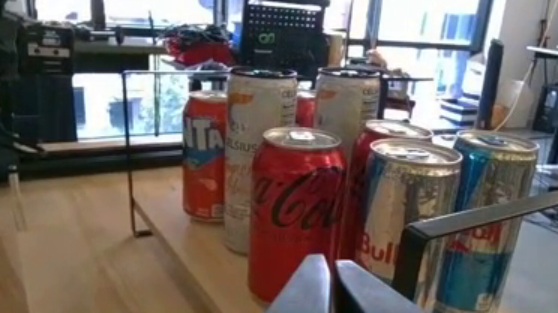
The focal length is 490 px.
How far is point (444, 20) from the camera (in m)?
4.842
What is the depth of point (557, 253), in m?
2.609
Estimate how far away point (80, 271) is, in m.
0.469
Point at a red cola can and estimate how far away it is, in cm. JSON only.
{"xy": [297, 162], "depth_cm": 31.2}
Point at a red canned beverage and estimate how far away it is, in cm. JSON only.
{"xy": [204, 111], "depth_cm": 44.3}
